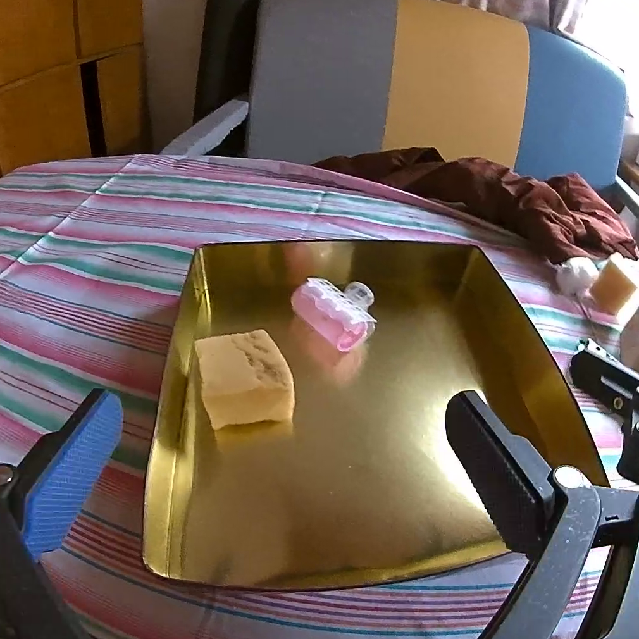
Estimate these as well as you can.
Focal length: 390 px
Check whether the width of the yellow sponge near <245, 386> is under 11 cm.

Yes

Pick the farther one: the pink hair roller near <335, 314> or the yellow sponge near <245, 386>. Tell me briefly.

The pink hair roller is the farther one.

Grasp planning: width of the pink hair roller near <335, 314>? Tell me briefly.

7.1 cm, roughly.

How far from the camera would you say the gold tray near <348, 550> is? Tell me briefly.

The depth is 19.0 cm.

